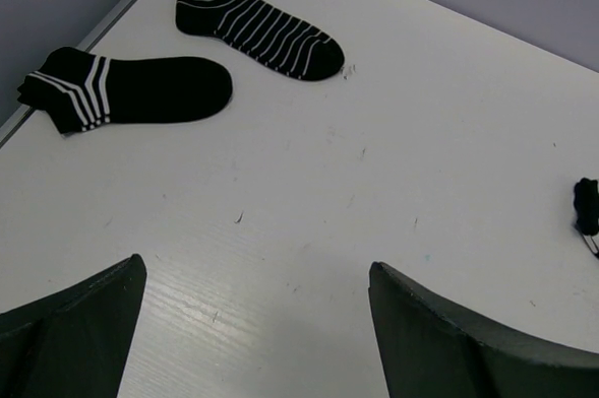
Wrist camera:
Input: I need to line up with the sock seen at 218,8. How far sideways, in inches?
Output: 2.3 in left, more or less.
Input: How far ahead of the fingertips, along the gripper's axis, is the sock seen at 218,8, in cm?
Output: Close to 37.8 cm.
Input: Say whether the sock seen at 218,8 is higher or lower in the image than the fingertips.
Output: The sock seen at 218,8 is higher in the image.
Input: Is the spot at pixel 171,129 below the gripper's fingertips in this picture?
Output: No.
